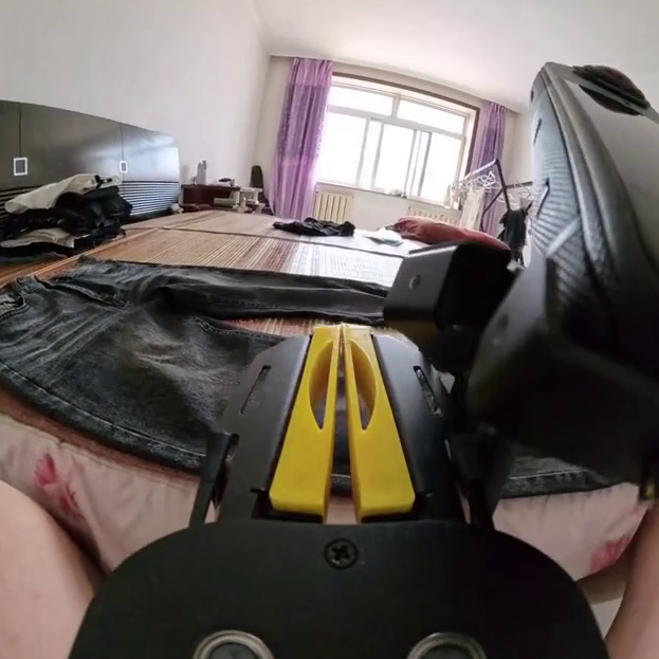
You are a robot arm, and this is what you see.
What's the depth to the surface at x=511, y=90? 3.06 m
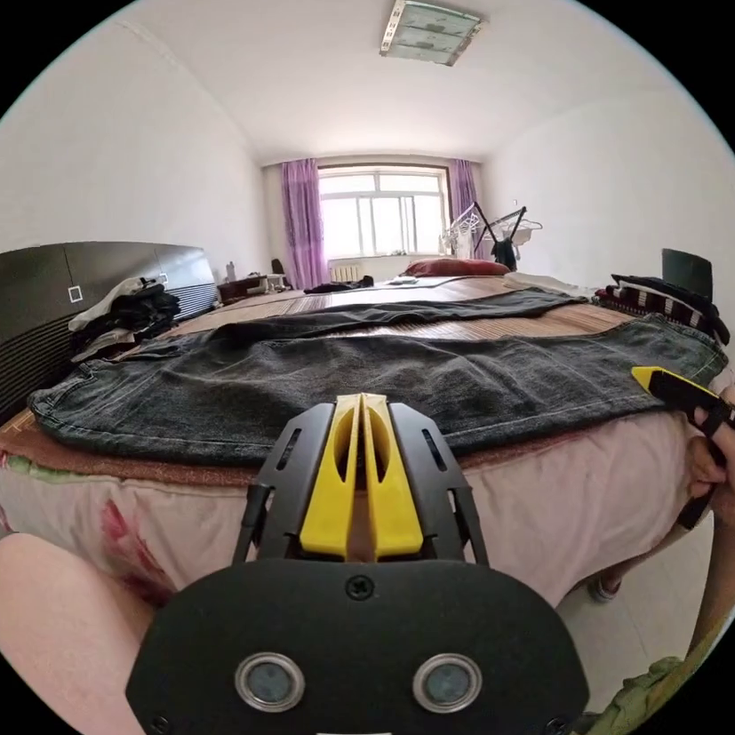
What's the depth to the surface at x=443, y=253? 4.44 m
